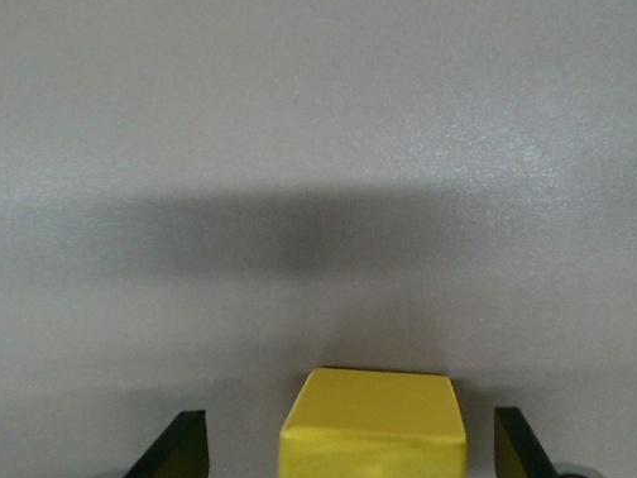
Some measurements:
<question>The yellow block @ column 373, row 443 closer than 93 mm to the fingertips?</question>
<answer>yes</answer>
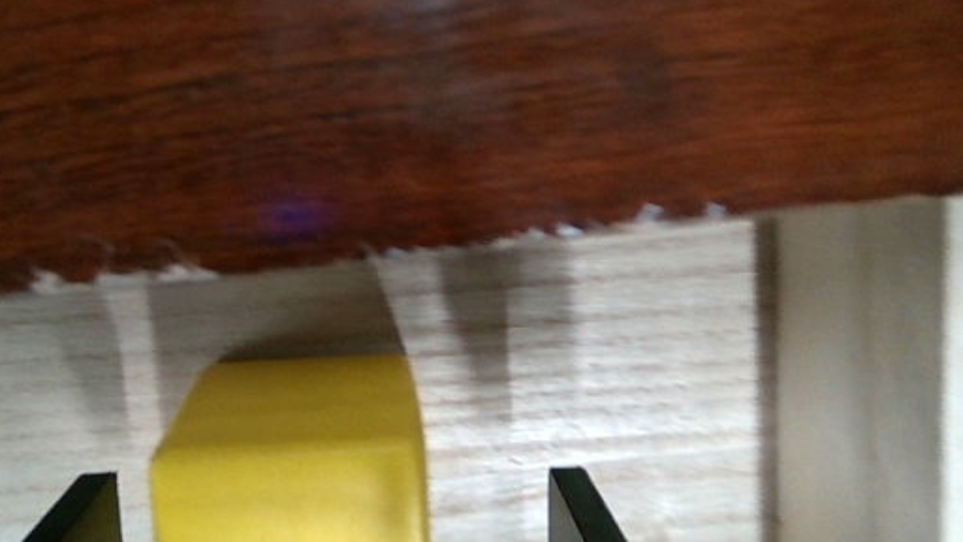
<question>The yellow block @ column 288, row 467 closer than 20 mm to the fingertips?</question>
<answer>no</answer>
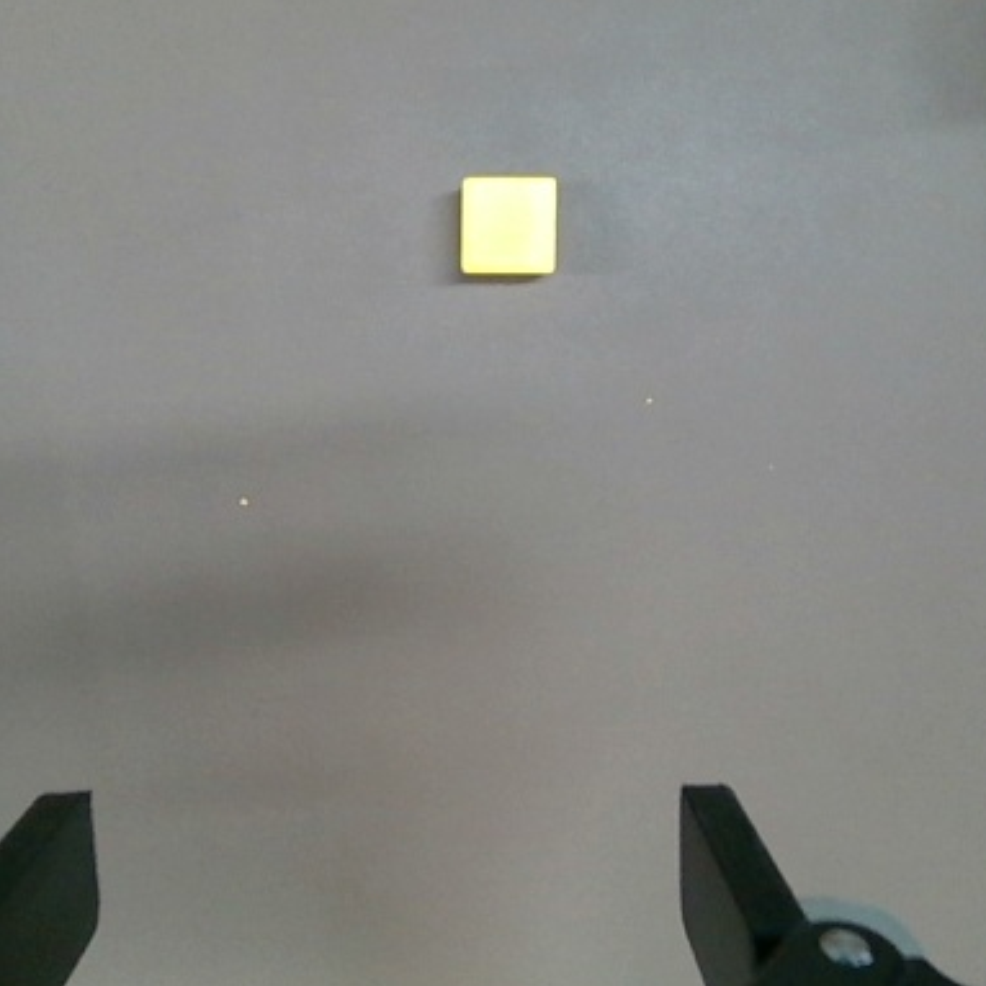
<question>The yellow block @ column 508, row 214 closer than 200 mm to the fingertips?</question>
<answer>no</answer>
